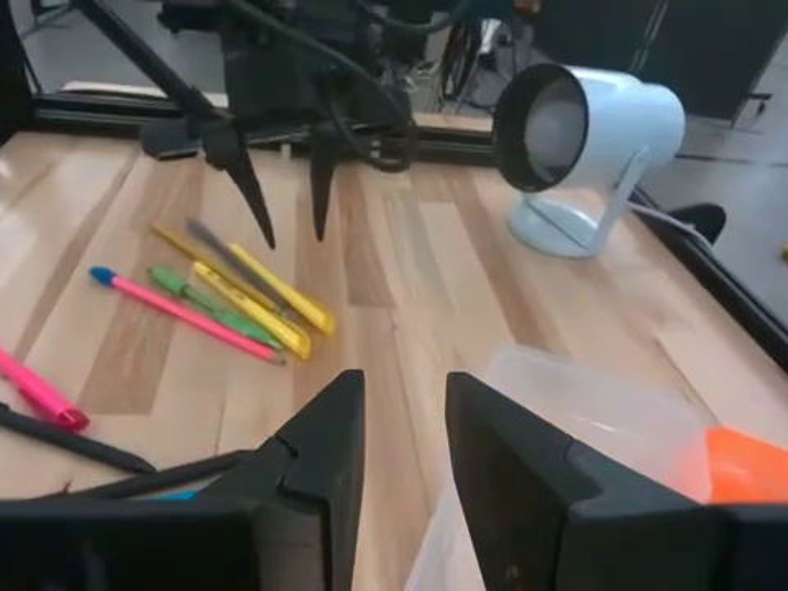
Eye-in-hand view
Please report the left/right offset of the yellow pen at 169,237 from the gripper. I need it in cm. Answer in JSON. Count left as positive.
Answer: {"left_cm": 17.9}
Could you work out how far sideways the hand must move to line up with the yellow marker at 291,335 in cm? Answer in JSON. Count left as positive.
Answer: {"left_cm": 5.8}
